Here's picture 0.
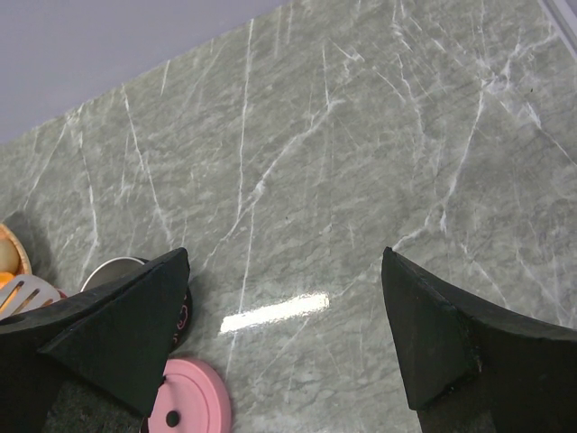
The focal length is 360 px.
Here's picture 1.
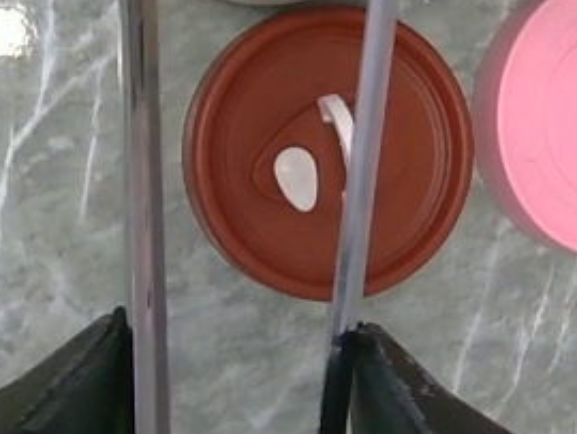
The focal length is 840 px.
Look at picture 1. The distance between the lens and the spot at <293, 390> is 346 millimetres.
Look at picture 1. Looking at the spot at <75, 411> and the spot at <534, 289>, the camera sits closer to the spot at <75, 411>.
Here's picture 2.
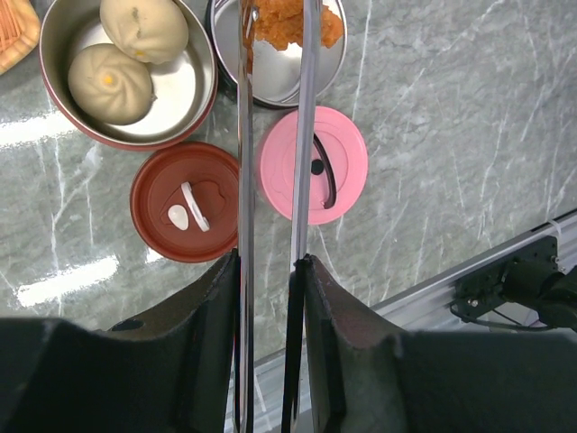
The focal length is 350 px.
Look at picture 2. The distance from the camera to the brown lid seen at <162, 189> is 318 millimetres.
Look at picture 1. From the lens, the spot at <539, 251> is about 370 millimetres away.
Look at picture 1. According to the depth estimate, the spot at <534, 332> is 374 millimetres from the camera.
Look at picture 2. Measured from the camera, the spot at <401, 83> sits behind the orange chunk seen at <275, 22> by 207 millimetres.
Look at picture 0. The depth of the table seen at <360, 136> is 419 millimetres.
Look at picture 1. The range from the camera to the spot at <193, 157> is 310 millimetres.
